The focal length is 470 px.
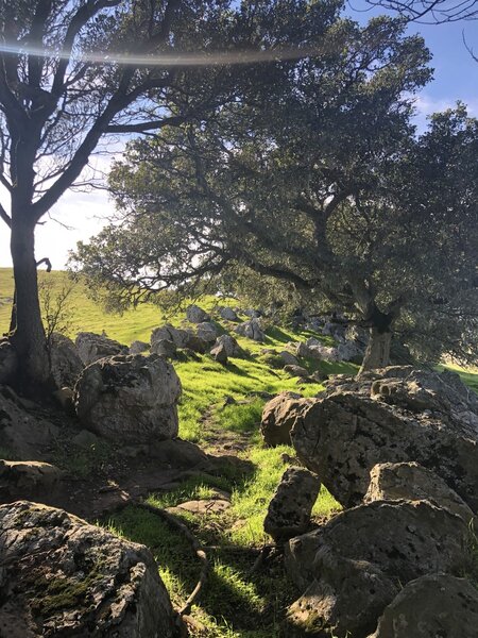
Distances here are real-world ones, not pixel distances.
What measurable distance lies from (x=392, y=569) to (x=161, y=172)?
662 inches

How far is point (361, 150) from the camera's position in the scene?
19188 millimetres

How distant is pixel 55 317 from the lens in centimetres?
1428

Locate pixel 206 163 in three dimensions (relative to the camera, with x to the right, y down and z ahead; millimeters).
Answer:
(-1131, -5433, 16234)

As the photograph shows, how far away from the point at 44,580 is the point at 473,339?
23597mm

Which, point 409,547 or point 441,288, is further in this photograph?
point 441,288

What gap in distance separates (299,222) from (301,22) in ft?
29.6

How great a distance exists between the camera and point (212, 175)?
16266 mm

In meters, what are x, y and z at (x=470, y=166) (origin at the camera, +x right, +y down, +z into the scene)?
(9.77, -6.44, 19.66)

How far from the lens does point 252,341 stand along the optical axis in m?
42.9

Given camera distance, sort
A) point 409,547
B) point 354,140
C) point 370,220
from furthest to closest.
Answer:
point 370,220 > point 354,140 > point 409,547

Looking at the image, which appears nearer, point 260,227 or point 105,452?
point 105,452

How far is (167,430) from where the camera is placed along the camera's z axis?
13.0 m

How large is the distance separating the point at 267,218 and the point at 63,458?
389 inches

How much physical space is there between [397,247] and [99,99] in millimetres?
12470

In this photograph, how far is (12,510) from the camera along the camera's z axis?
482cm

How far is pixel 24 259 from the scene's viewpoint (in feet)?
44.5

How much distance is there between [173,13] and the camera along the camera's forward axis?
13844 mm

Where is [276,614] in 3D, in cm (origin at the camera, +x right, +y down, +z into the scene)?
(44, 347, 547)

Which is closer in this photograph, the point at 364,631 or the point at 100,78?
the point at 364,631

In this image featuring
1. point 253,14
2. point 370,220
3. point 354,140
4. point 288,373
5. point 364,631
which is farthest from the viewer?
point 288,373

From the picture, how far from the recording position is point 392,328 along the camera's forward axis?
24594 millimetres

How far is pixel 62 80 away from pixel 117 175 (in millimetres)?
6642
